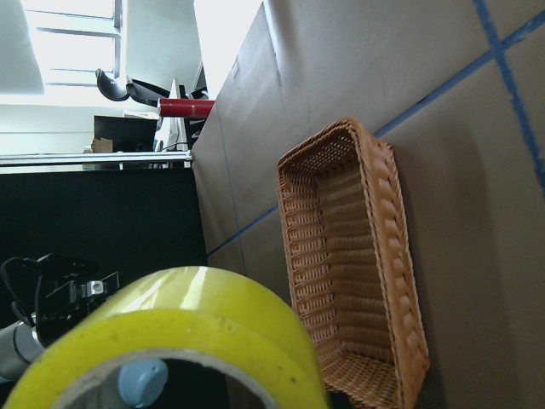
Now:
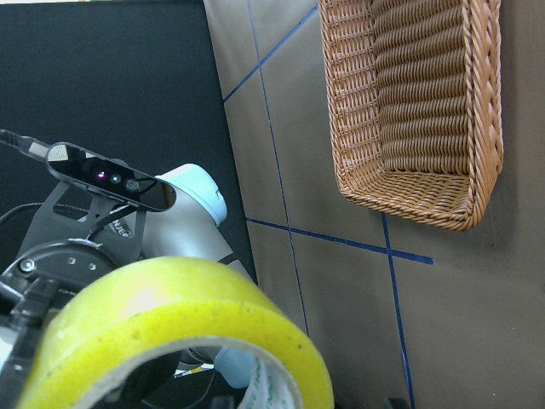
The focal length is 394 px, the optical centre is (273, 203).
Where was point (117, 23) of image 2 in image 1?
[117, 190]
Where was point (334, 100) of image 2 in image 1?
[294, 288]
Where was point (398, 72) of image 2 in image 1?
[345, 270]
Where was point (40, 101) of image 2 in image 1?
[35, 259]
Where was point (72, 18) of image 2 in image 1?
[77, 186]
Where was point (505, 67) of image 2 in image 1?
[418, 284]
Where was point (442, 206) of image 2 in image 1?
[384, 399]
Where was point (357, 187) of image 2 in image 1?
hidden
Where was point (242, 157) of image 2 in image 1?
hidden
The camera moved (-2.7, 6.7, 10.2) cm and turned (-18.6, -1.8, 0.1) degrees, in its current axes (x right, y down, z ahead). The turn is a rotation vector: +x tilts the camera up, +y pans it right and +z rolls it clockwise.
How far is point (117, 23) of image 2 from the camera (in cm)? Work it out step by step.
In image 1: (117, 190)
Lens distortion: small
With the camera's turn undone = (117, 190) rotated by (18.6, 1.8, -0.1) degrees = (121, 57)
Disparity in y = 57 − 23 = 34 px
Pixels from centre = 57 − 203 = -146 px
Depth = (focal length × move down − pixels from centre × move ahead) / disparity = (394 × 6.7 − (-146) × 10.2) / 34 = (2639.8 − (-1489.2)) / 34 = 4129 / 34 = 121.4 cm
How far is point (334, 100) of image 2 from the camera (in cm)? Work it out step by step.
In image 1: (294, 288)
Lens distortion: small
With the camera's turn undone = (294, 288) rotated by (18.6, 1.8, -0.1) degrees = (306, 159)
Disparity in y = 159 − 100 = 59 px
Pixels from centre = 159 − 203 = -44 px
Depth = (focal length × move down − pixels from centre × move ahead) / disparity = (394 × 6.7 − (-44) × 10.2) / 59 = (2639.8 − (-448.8)) / 59 = 3088.6 / 59 = 52.3 cm
